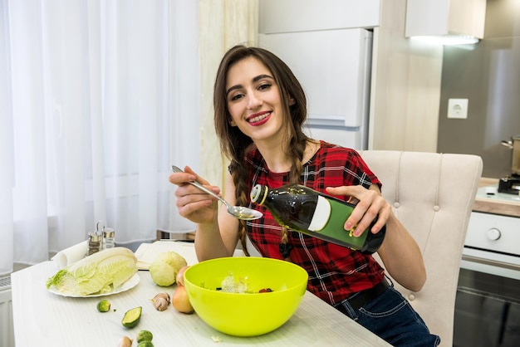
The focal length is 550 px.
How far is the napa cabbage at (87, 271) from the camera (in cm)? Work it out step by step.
Opposite edges: (45, 286), (136, 265)
Real size ≈ 20.6 cm
Size in the image = √((136 - 45)² + (286 - 265)²) = 93 px
Depth = focal length × real size / size in the image = 550 × 20.6 / 93 = 121.8 cm
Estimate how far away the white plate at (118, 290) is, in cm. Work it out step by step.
Opposite edges: (51, 292), (140, 277)
Real size ≈ 20.4 cm
Size in the image = √((140 - 51)² + (292 - 277)²) = 90 px
Depth = focal length × real size / size in the image = 550 × 20.4 / 90 = 124.7 cm
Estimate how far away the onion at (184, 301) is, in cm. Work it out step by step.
Opposite edges: (177, 285), (188, 314)
Real size ≈ 6.2 cm
Size in the image = √((188 - 177)² + (314 - 285)²) = 31 px
Depth = focal length × real size / size in the image = 550 × 6.2 / 31 = 110.0 cm
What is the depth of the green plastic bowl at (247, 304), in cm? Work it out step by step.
Opposite edges: (183, 281), (308, 281)
Real size ≈ 22.5 cm
Size in the image = 308 - 183 = 125 px
Depth = focal length × real size / size in the image = 550 × 22.5 / 125 = 99.0 cm
